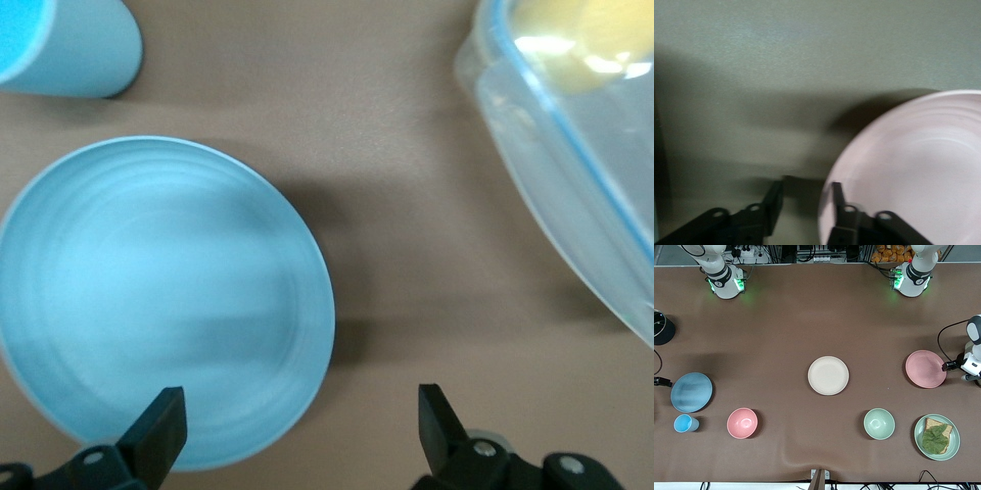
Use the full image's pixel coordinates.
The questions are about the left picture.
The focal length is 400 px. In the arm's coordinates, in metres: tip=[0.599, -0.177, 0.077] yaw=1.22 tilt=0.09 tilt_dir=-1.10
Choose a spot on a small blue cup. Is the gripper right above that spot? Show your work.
Small blue cup: at (62, 45)
Spot straight below the gripper: (318, 322)
Error right in the picture ≈ -0.096 m
Error up in the picture ≈ 0.141 m
Picture right, in the arm's axes = (cos(yaw), sin(yaw)) = (cos(1.22), sin(1.22)) = (0.344, 0.939)
Picture up, in the arm's axes = (-sin(yaw), cos(yaw)) = (-0.939, 0.344)
Move = error right × picture right + error up × picture up = -0.096 × (0.344, 0.939) + 0.141 × (-0.939, 0.344) = (-0.165, -0.042) m
Target = tip + move = (0.599, -0.177) + (-0.165, -0.042) = (0.434, -0.219) m
Length of the move = √((-0.165)² + (-0.042)²) = 0.170 m
Lined up (within 0.02 m)? 0.170 ≥ 0.02, so no
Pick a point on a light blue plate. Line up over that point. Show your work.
Light blue plate: at (153, 295)
Spot straight below the gripper: (318, 322)
Error right in the picture ≈ -0.104 m
Error up in the picture ≈ 0.014 m
Picture right, in the arm's axes = (cos(yaw), sin(yaw)) = (cos(1.22), sin(1.22)) = (0.344, 0.939)
Picture up, in the arm's axes = (-sin(yaw), cos(yaw)) = (-0.939, 0.344)
Move = error right × picture right + error up × picture up = -0.104 × (0.344, 0.939) + 0.014 × (-0.939, 0.344) = (-0.049, -0.093) m
Target = tip + move = (0.599, -0.177) + (-0.049, -0.093) = (0.550, -0.270) m
Length of the move = √((-0.049)² + (-0.093)²) = 0.105 m
Lined up already (within 0.02 m)? 0.105 ≥ 0.02, so no
